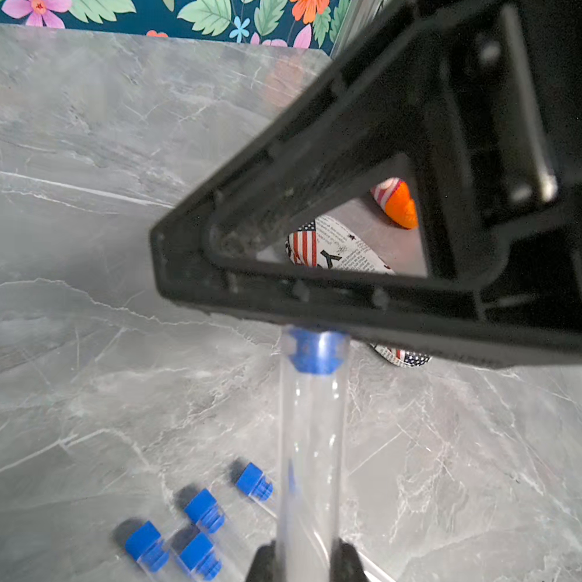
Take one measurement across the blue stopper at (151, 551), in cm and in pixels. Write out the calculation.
Actual span ≈ 2.1 cm
Opposite edges: (134, 532), (164, 565)
Span in pixels = √((164 − 134)² + (565 − 532)²) = 45 px
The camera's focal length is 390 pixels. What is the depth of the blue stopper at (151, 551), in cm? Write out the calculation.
Depth = focal length × actual span / span in pixels = 390 × 2.1 / 45 = 18.2 cm
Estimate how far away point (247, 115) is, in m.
0.452
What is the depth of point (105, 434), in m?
0.224
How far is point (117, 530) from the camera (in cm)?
20.4
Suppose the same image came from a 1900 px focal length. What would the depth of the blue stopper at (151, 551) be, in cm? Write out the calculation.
Depth = focal length × actual span / span in pixels = 1900 × 2.1 / 45 = 88.7 cm
